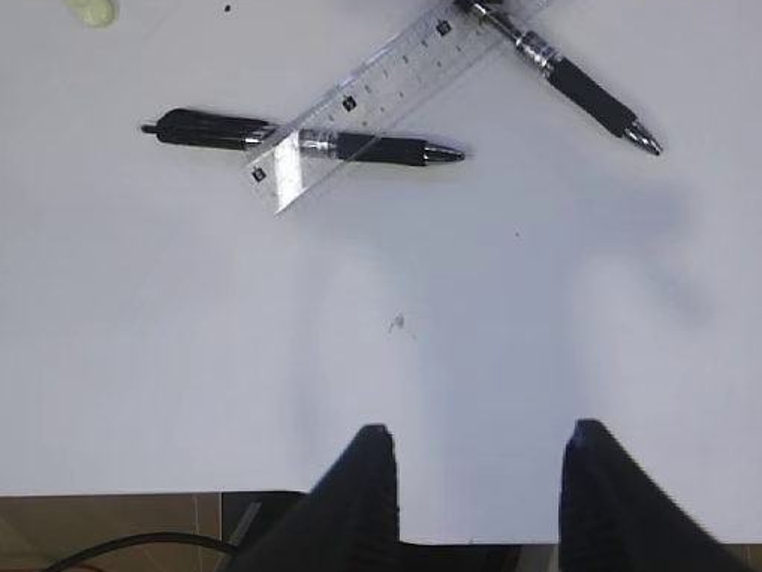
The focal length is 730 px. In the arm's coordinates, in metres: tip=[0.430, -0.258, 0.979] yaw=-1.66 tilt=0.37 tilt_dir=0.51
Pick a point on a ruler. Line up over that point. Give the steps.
Ruler: at (410, 72)
Spot straight below the gripper: (561, 298)
Gap right in the image: about -0.064 m
Gap up in the image: about 0.093 m
Image right, in the arm's axes = (cos(yaw), sin(yaw)) = (cos(-1.66), sin(-1.66)) = (-0.089, -0.996)
Image up, in the arm's axes = (-sin(yaw), cos(yaw)) = (0.996, -0.089)
Move = gap right * image right + gap up * image up = -0.064 * (-0.089, -0.996) + 0.093 * (0.996, -0.089) = (0.098, 0.055) m
Target = tip + move = (0.430, -0.258) + (0.098, 0.055) = (0.528, -0.203) m
Length of the move = sqrt(0.098^2 + 0.055^2) = 0.112 m
Lined up already (within 0.02 m)? 0.112 >= 0.02, so no
